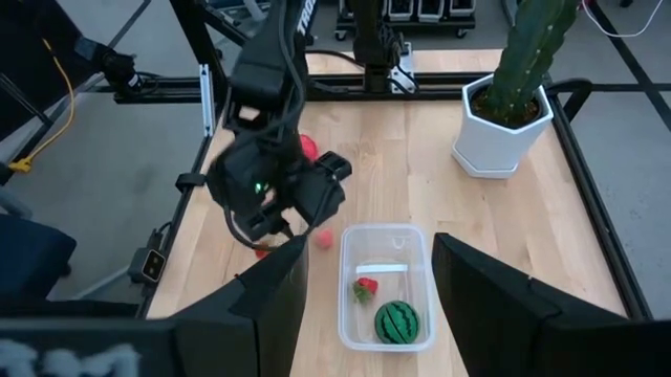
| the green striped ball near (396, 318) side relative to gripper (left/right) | right |
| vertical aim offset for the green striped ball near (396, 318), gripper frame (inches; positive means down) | 10.4 |
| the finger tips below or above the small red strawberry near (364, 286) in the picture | above |
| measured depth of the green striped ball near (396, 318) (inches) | 17.9 |
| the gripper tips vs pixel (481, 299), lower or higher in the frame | higher |
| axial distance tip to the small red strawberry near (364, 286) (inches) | 13.0 |
